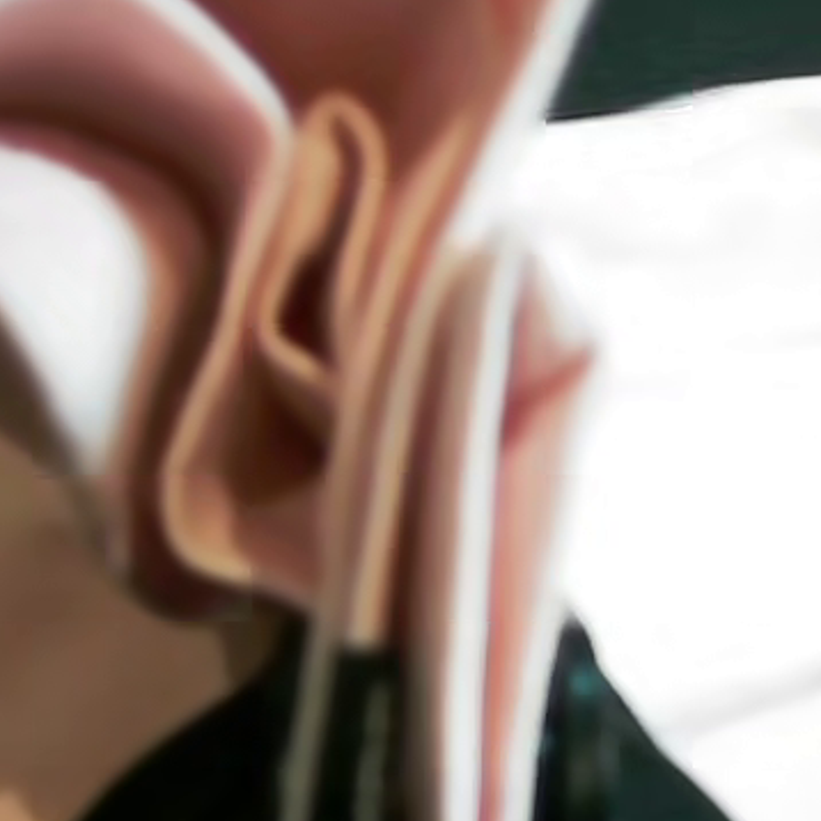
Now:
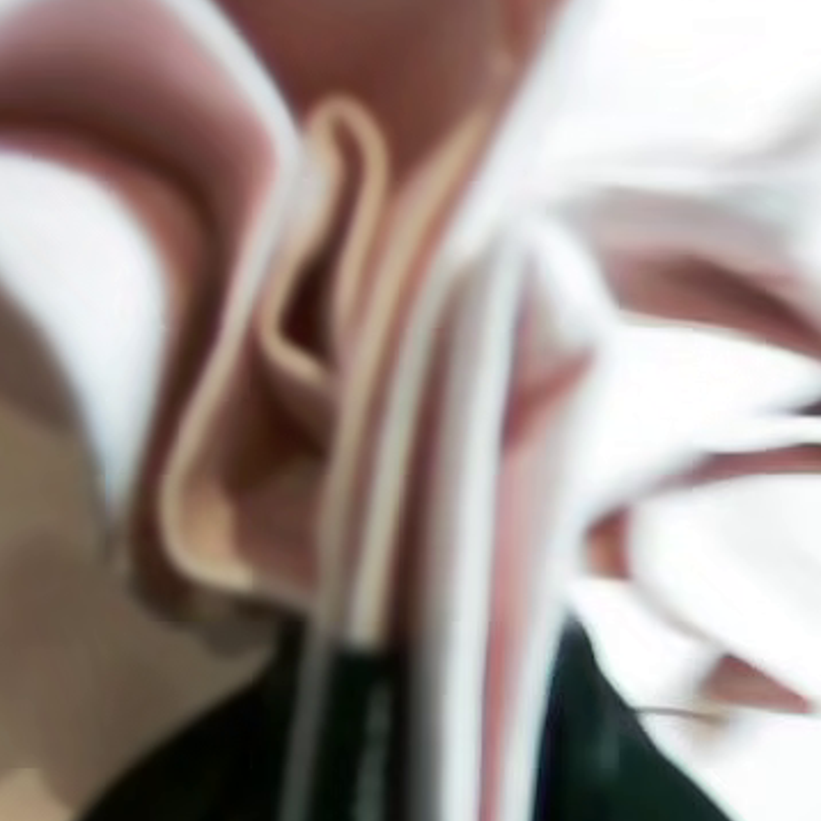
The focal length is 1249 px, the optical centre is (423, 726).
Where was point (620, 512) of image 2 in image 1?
out of view
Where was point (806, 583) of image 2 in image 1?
out of view
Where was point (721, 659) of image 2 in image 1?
out of view
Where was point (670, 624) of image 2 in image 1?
out of view
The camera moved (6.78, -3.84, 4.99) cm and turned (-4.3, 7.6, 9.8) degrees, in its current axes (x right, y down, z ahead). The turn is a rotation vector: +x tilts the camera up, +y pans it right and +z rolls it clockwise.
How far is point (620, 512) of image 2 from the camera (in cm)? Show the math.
In image 1: out of view, so can't triangulate
Depth by eye ≈ 20.1 cm
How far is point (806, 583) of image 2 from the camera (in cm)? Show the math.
In image 1: out of view, so can't triangulate
Depth by eye ≈ 21.3 cm
